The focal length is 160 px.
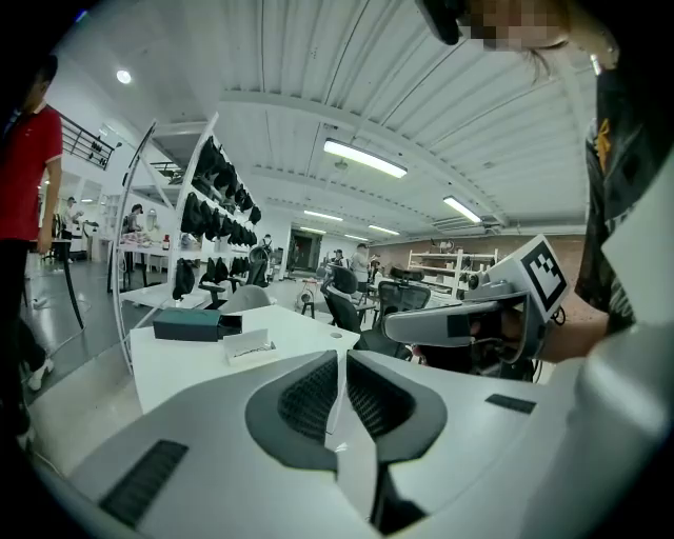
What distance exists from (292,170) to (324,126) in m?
1.521

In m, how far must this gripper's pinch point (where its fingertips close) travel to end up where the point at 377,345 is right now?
1.386

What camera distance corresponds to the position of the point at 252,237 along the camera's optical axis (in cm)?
227.2

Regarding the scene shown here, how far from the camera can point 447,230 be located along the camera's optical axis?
13.147 feet

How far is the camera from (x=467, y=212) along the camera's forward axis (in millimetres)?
2556

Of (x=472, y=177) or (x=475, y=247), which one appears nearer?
(x=472, y=177)

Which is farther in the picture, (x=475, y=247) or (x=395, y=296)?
(x=475, y=247)

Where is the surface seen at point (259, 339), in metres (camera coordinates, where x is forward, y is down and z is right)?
(0.526, 0.251, -0.299)

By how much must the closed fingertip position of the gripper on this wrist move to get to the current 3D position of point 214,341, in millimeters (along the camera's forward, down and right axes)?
(349, 199, -463)

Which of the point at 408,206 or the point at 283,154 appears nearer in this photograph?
the point at 283,154

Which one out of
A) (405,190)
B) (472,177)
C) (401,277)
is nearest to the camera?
(401,277)

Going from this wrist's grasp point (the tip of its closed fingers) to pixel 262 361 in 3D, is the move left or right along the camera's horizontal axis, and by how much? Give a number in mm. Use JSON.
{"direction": "left", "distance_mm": 260}

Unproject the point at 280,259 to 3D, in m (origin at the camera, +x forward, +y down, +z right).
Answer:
(4.609, -0.373, -1.800)

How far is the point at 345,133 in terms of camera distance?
1789 millimetres

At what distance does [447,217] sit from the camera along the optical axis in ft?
12.664

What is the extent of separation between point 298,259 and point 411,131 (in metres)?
4.272

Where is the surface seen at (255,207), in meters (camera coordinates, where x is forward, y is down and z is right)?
(2.256, -1.021, -1.353)

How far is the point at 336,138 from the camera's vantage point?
1921mm

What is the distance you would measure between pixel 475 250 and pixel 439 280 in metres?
1.312

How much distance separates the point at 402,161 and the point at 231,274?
301.6 cm

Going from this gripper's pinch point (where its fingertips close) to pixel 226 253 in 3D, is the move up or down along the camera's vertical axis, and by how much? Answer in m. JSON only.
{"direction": "up", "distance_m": 0.266}

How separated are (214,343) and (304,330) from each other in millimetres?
401

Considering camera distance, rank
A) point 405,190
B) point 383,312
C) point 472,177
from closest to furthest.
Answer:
point 383,312, point 472,177, point 405,190

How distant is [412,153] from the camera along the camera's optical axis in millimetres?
1737

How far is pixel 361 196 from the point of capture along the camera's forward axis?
3638mm

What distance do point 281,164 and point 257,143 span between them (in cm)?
72.7

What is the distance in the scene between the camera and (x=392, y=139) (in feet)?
5.330
